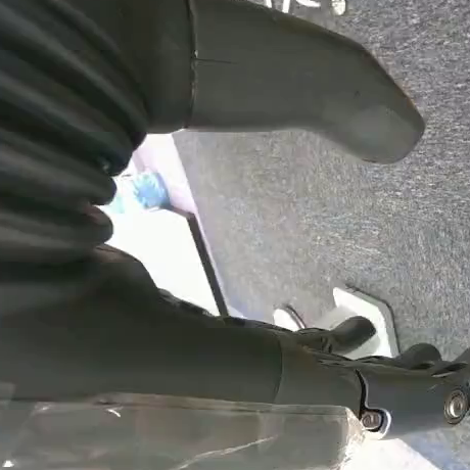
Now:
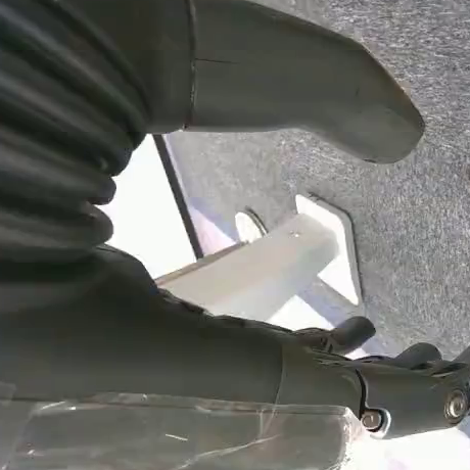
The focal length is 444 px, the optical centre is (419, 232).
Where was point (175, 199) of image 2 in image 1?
[214, 299]
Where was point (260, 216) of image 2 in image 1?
[298, 311]
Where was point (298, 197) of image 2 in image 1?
[336, 290]
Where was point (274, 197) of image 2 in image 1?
[312, 292]
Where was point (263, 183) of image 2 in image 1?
[300, 279]
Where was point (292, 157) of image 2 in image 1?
[327, 251]
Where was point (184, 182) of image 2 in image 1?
[223, 283]
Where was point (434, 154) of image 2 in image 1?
out of view
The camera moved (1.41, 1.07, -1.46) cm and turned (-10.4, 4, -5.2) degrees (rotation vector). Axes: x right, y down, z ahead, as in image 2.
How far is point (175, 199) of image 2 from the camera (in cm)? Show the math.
Match in image 1: (214, 299)
Lens distortion: small
Without the rotation = (214, 299) rotated by (10.4, -4, 5.2) degrees = (175, 198)
Shift in y = 198 - 199 = -1 px, too small to triangulate
Depth by eye ~ 195.5 cm
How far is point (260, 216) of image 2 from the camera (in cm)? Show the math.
Match in image 1: (298, 311)
Lens distortion: small
Without the rotation = (298, 311) rotated by (10.4, -4, 5.2) degrees = (263, 218)
Shift in x = 263 - 260 = 3 px, too small to triangulate
Depth by eye ~ 144.7 cm
